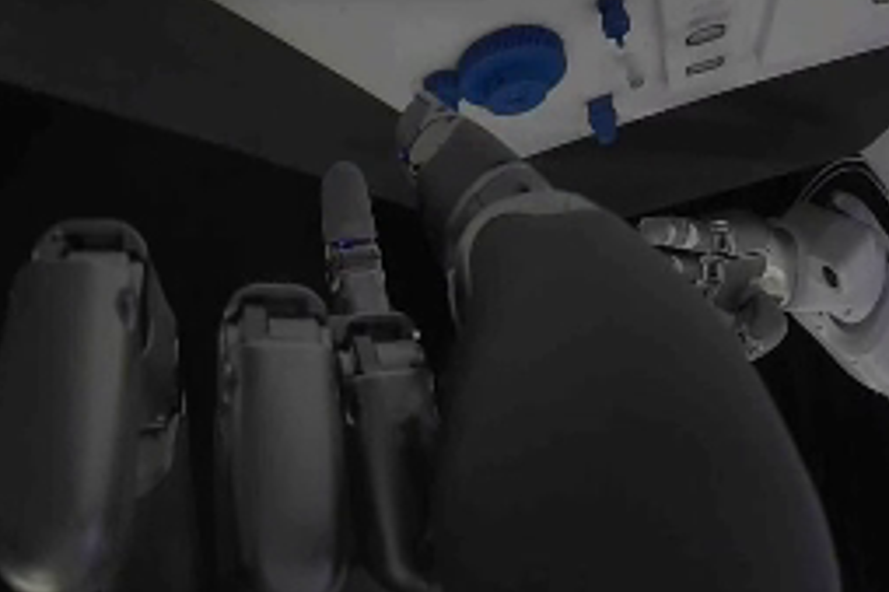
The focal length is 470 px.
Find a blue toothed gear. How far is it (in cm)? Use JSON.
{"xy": [509, 71], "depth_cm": 23.8}
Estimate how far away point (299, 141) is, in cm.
30.4
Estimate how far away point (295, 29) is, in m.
0.196
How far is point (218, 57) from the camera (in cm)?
20.5
